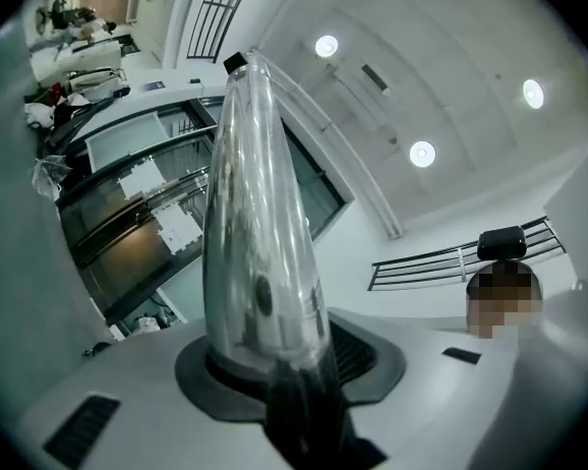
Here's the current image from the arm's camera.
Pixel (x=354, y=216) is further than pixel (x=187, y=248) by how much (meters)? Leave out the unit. 1.50
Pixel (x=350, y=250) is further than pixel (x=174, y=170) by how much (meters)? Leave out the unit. 1.04
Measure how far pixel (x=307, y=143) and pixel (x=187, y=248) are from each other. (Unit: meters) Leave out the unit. 3.38
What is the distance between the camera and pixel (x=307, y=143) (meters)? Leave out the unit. 3.40
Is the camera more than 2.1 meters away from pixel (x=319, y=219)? Yes
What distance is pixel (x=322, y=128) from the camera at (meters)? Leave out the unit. 3.15
